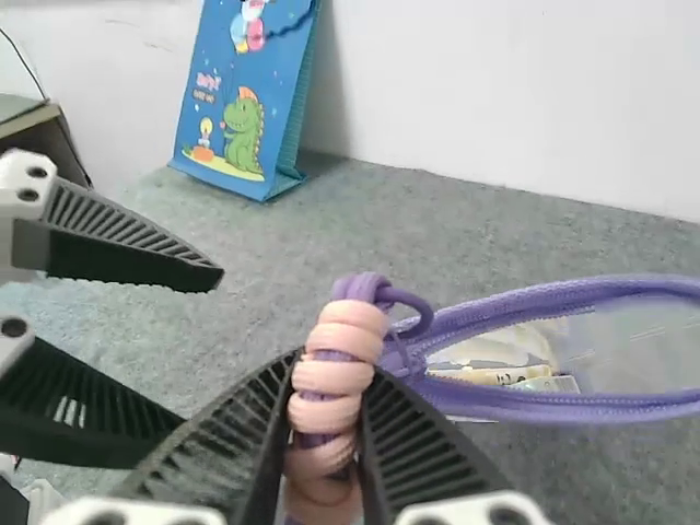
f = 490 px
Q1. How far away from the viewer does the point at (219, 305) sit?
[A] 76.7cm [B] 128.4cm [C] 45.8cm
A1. C

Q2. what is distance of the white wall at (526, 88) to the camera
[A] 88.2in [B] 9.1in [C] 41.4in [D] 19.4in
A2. D

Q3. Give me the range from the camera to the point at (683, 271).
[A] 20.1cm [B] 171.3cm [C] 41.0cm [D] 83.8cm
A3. C

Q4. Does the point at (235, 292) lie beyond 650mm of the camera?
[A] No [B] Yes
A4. A

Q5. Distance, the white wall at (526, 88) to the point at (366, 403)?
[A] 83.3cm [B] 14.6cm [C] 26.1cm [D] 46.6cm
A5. D

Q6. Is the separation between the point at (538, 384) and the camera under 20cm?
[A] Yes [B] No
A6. B

